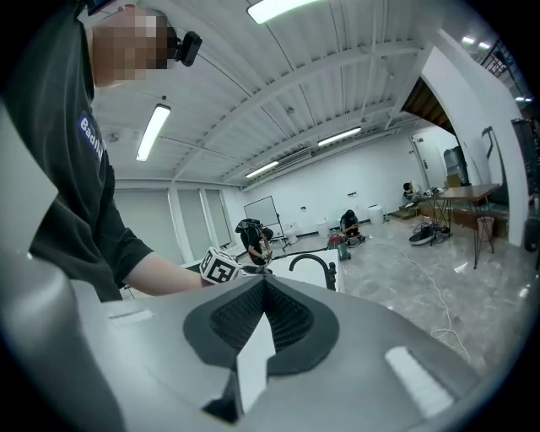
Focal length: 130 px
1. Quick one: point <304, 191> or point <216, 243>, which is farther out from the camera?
point <304, 191>
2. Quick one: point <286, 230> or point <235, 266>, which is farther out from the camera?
point <286, 230>
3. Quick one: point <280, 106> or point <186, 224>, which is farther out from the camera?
point <186, 224>
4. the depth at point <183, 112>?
1.44 meters
